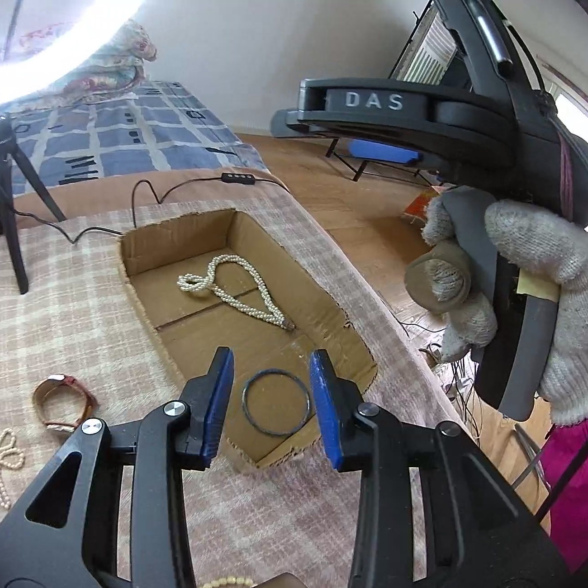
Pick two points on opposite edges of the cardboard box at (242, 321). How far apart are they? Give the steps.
Physical size ≈ 17.7 cm
Edge pixels: (174, 369), (310, 276)
Size in pixels = √((310 − 174)² + (369 − 276)²) = 165 px
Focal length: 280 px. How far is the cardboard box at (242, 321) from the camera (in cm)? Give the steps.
Depth = focal length × physical size ÷ size in pixels = 280 × 17.7 ÷ 165 = 30.0 cm
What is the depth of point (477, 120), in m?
0.055
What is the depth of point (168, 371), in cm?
24.9
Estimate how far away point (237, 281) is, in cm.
34.7
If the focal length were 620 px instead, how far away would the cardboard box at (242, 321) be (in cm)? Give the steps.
Depth = focal length × physical size ÷ size in pixels = 620 × 17.7 ÷ 165 = 66.5 cm
